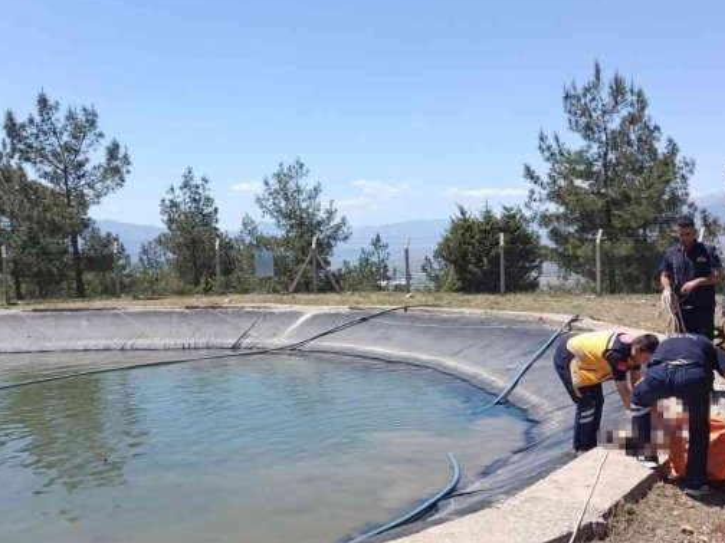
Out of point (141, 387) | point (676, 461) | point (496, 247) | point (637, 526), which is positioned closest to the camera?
point (637, 526)

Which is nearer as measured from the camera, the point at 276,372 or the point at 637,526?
the point at 637,526

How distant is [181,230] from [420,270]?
894cm

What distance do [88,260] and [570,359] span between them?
2170 centimetres

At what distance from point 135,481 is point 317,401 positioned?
3.73 meters

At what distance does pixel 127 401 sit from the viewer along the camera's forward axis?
1140cm

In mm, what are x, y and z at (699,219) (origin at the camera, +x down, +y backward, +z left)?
(-1533, -20992, -9871)

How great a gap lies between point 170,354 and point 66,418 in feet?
20.2

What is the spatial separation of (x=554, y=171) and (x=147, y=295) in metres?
13.6

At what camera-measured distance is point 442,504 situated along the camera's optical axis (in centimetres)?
613

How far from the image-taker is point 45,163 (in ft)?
82.8

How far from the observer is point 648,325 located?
465 inches

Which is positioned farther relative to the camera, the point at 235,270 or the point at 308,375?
the point at 235,270

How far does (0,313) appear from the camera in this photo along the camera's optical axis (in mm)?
18762

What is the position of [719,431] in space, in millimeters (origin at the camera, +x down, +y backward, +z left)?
(1157, -5175, -2576)

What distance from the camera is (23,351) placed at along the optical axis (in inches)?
694

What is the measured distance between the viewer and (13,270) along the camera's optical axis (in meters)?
24.8

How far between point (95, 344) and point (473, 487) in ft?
43.7

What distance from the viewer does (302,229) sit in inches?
1039

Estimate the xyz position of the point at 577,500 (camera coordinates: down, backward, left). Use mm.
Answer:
(1435, -4566, -1347)

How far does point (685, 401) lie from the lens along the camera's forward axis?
501cm

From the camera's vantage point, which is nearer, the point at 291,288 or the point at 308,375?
the point at 308,375

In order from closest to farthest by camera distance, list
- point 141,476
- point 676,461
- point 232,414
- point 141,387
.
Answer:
1. point 676,461
2. point 141,476
3. point 232,414
4. point 141,387
